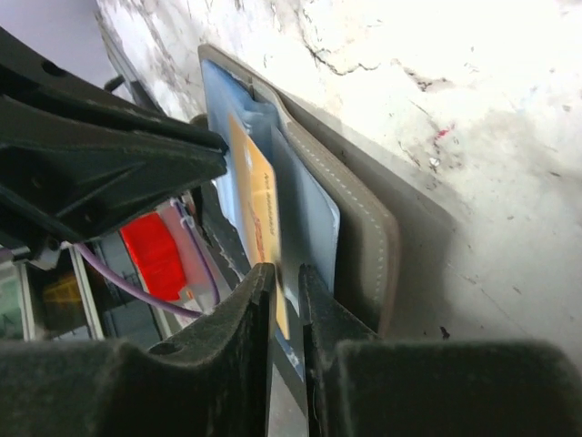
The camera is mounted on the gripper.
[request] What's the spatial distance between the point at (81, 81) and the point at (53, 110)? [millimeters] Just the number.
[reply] 18
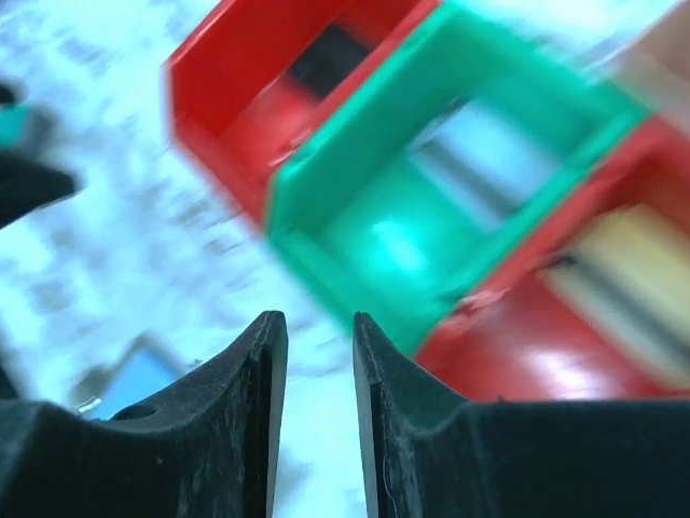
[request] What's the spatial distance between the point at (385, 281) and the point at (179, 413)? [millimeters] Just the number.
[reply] 243
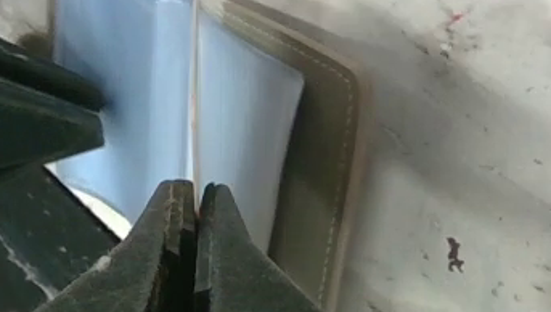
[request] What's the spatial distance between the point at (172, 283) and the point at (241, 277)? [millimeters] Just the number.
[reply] 9
